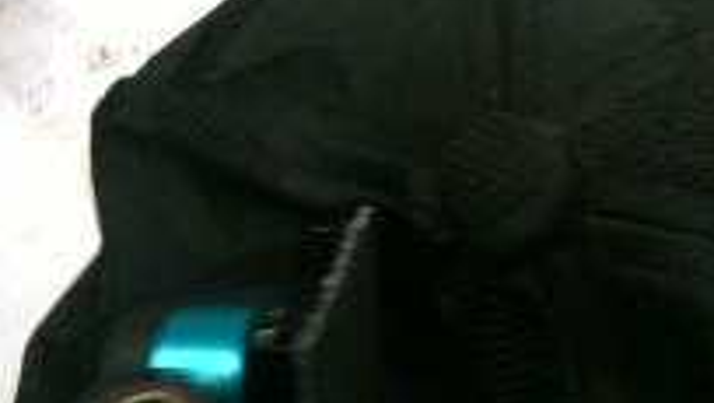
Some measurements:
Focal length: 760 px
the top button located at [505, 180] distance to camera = 9 cm
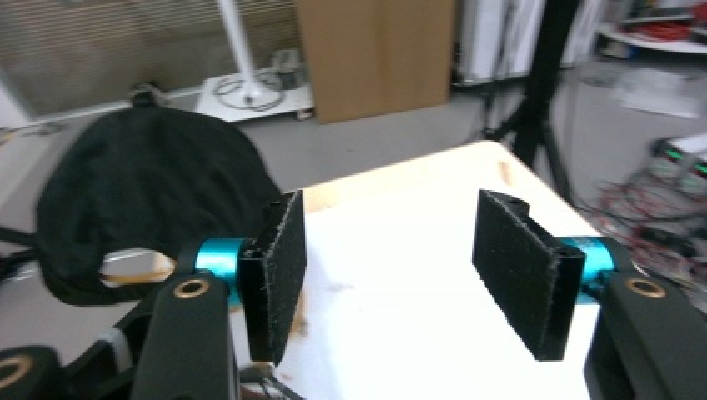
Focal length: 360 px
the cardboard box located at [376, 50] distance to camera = 188 cm
